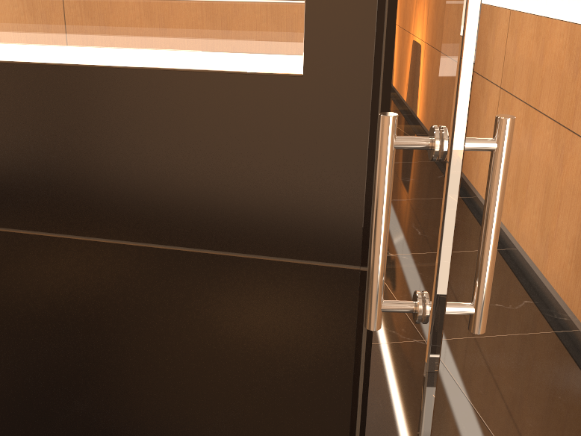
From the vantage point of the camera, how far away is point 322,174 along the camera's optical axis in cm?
176

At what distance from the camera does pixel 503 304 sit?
3636 millimetres

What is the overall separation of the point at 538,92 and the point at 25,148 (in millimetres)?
3001

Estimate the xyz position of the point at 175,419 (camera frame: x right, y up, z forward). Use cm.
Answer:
(-37, -66, 215)

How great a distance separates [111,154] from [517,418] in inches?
76.3

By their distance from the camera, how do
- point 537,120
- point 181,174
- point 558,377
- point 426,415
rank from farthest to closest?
point 537,120 → point 558,377 → point 181,174 → point 426,415

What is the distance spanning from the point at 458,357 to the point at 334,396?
4.33 ft

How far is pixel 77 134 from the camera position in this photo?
6.11 feet

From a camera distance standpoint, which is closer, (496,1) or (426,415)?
(426,415)

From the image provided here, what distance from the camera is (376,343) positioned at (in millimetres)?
1436

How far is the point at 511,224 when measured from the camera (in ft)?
14.1

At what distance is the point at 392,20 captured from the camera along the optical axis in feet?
4.31

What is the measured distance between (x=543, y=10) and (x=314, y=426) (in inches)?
115

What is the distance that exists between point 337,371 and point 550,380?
1.46m

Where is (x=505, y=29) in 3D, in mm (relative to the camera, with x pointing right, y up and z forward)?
(1448, 1270, 4496)

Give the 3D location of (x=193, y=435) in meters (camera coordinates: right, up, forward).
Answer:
(-0.32, -0.71, 2.16)

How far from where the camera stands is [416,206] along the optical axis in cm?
101

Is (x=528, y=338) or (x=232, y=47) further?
(x=528, y=338)

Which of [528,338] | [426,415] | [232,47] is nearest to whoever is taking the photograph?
[426,415]

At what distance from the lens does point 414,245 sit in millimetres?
1025

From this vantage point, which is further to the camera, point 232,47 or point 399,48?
point 232,47

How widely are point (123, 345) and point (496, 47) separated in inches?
144

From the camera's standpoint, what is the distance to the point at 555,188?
3.61 meters
